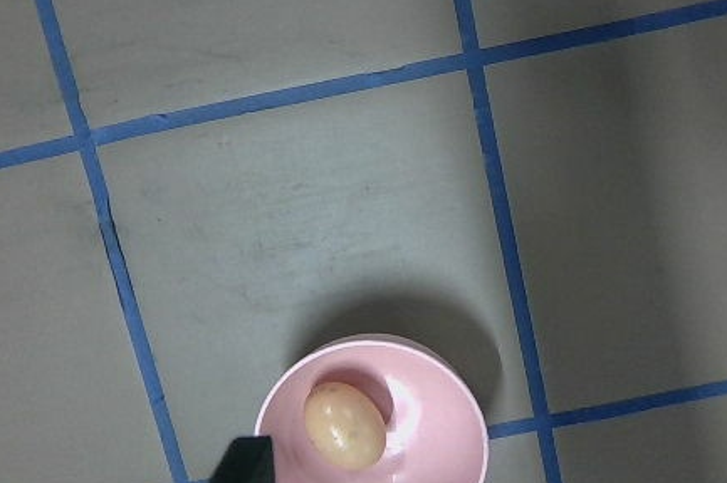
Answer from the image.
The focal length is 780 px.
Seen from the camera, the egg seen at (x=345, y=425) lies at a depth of 46.2 cm.
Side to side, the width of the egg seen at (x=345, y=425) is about 5.6 cm.
